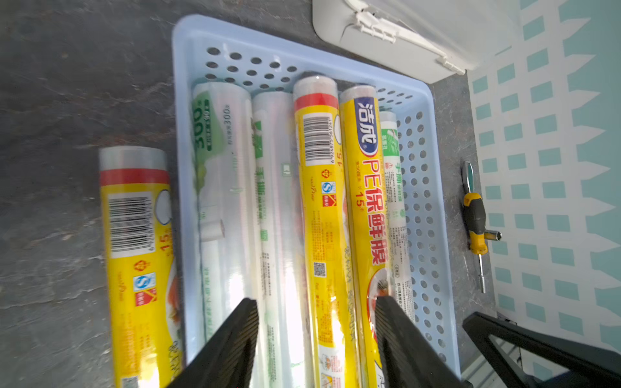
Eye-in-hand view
**Measured only along the gripper's pointing direction, how far away from the fingertips is the perforated basket near (218, 50)?**
roughly 109 mm

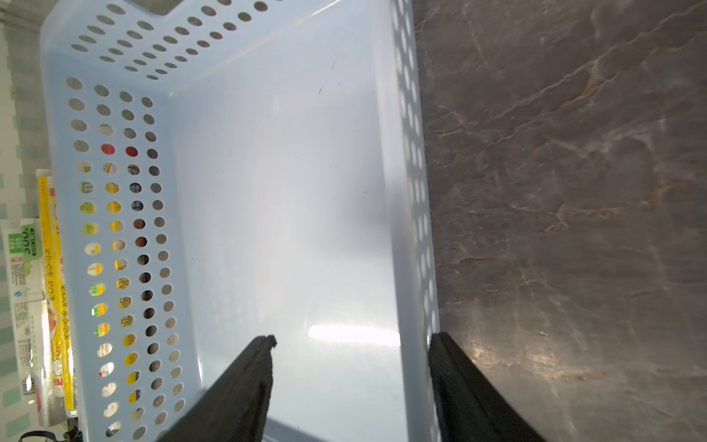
**Measured only along the gripper's pointing direction, how far away from the fingertips is the basket near (234, 117)?**
roughly 148 mm

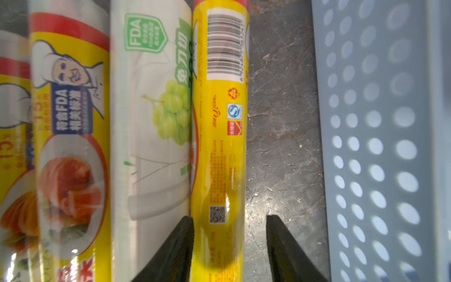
**Measured only along the gripper's pointing direction, how far away from the fingertips is the perforated basket near (382, 44)?**
roughly 35 mm

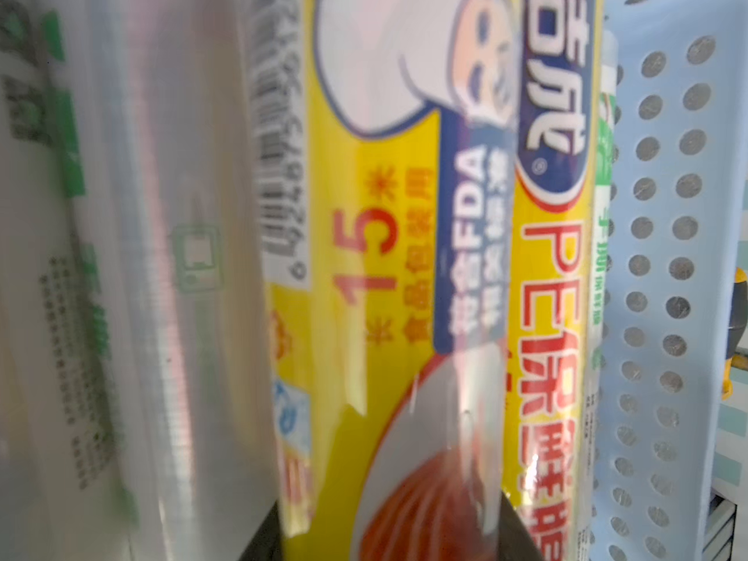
**Measured only along the gripper's pointing direction, how far away from the fingertips is the perforated basket near (686, 6)?**
roughly 99 mm

